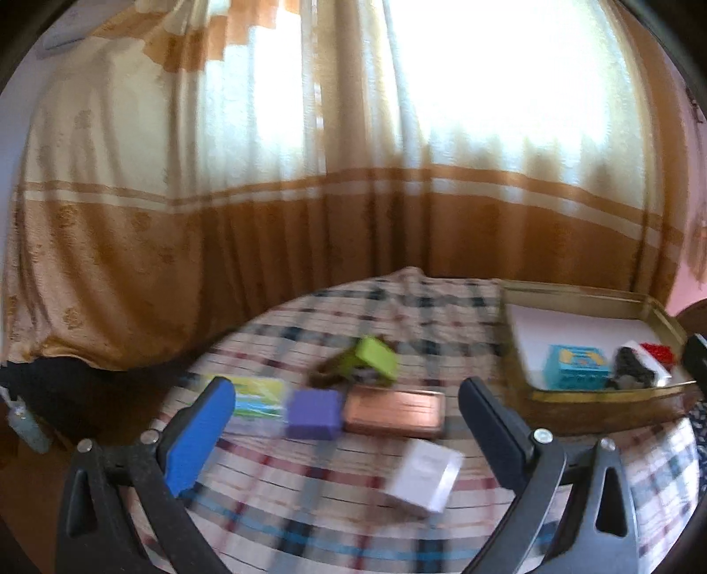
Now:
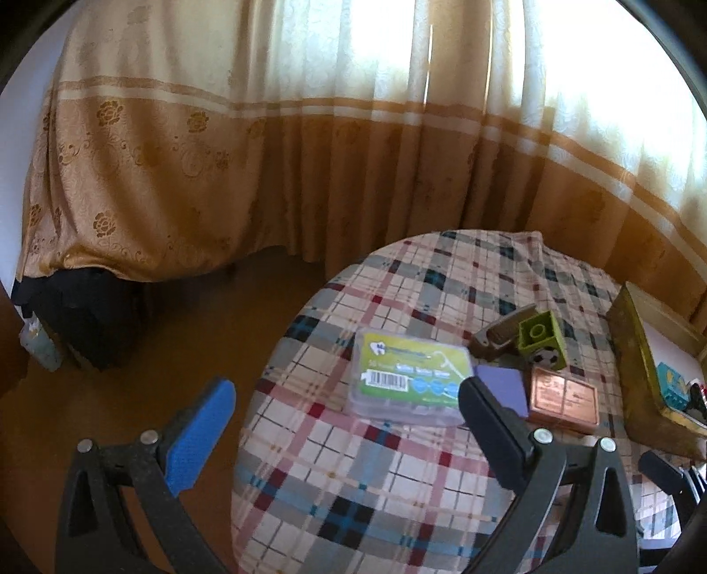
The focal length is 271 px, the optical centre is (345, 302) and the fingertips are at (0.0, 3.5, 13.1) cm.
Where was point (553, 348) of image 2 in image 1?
[365, 366]
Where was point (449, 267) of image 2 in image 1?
[308, 321]
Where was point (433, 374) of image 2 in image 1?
[249, 397]
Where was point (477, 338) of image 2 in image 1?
[307, 372]
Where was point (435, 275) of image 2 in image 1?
[293, 330]
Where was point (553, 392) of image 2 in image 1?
[378, 405]
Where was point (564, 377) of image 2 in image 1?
[397, 391]
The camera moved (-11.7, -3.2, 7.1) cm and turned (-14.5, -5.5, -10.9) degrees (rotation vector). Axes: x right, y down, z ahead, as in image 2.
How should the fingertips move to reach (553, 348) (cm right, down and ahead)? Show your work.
In image 1: (365, 366)
Lens distortion: too large to triangulate
Estimated depth ≈ 15.0 cm
Right of the camera ≈ 14.9 cm
Down from the camera ≈ 3.3 cm
From the fingertips = (right, down, depth) - fingertips = (14.9, 3.3, 15.0) - (0.0, 3.5, 13.1) = (14.9, -0.2, 1.9) cm
Between the fingers? no
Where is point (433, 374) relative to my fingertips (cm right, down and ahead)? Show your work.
In image 1: (249, 397)
Lens distortion: too large to triangulate
Estimated depth ≈ 14.5 cm
Right of the camera ≈ 5.0 cm
Down from the camera ≈ 4.1 cm
From the fingertips = (right, down, depth) - fingertips = (5.0, 4.1, 14.5) - (0.0, 3.5, 13.1) = (5.0, 0.6, 1.4) cm
Between the fingers? no
